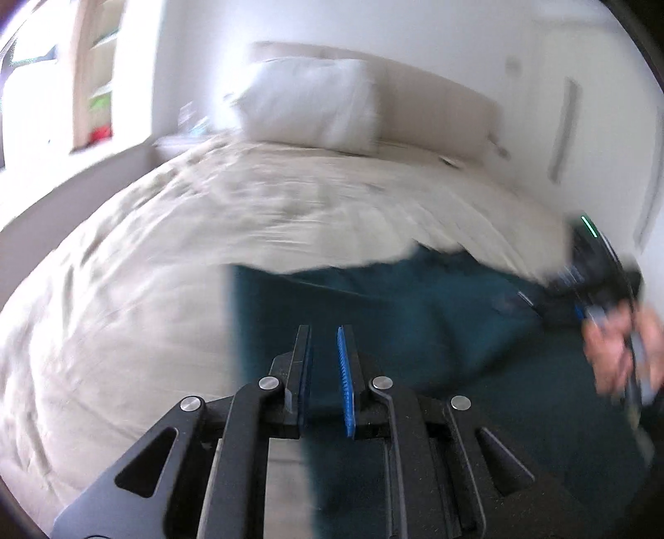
Point to the dark teal garment, then give the depth in centimetres.
(415, 315), 26.5 centimeters

Where in the image can you see a beige headboard?
(436, 104)

Locate the white pillow with one point.
(307, 104)

Find the cream bed cover. Give the pixel, then the depth in centimetres.
(166, 249), 30.7 centimeters

Of the spot at pixel (479, 109) and the spot at pixel (365, 222), which lies nearer to the camera? Tell me briefly.
The nearer one is the spot at pixel (365, 222).

